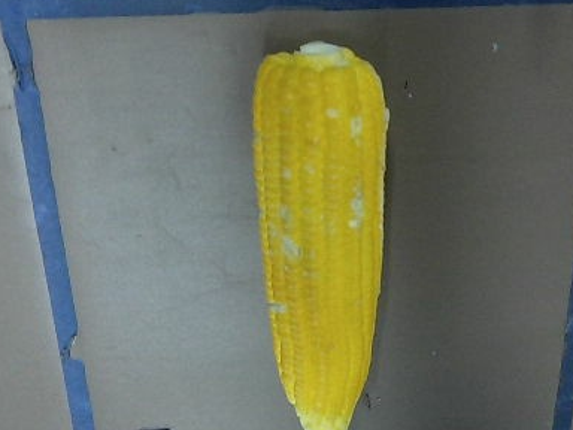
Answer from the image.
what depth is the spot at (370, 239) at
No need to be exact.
Approximately 0.27 metres.
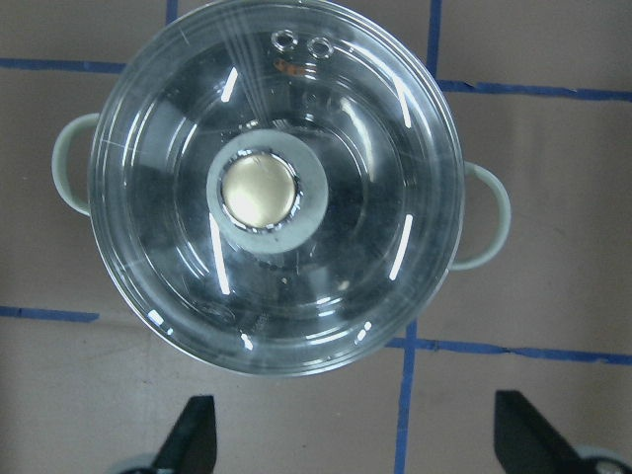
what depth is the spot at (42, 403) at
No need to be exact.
Approximately 0.45 metres.
